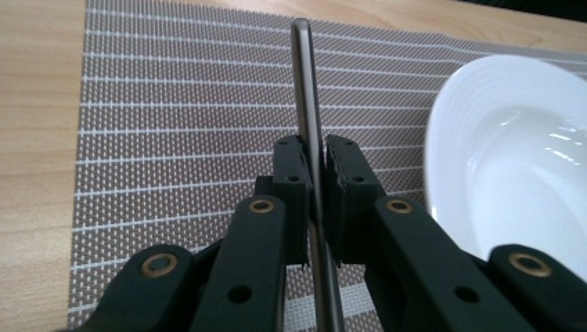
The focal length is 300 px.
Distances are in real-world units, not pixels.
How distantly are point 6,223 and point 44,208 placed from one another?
11mm

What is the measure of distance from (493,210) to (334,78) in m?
0.115

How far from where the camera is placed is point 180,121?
0.436 ft

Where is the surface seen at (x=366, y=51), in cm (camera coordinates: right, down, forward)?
(4.6, -7.3, 19.0)

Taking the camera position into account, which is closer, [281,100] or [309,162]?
[309,162]

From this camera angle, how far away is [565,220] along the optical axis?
0.578 ft

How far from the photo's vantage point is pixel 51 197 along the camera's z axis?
107 millimetres

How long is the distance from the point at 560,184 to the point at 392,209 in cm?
18.0

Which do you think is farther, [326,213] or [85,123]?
[85,123]

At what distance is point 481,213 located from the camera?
6.30 inches

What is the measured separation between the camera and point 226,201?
0.412ft

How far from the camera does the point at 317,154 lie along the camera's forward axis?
0.100 meters

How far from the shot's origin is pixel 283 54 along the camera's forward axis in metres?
0.168

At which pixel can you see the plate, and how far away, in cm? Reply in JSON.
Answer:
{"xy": [511, 159], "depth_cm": 18.0}

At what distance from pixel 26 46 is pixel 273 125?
4.27 inches

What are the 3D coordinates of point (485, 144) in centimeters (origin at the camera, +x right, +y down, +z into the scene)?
(10.8, -1.2, 16.9)

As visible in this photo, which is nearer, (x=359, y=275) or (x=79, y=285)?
(x=79, y=285)

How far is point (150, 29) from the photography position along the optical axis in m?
0.147

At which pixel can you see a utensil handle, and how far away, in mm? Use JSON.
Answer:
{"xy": [309, 104], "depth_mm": 101}

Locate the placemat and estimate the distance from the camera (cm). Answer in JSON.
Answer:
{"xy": [180, 125], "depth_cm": 13.2}
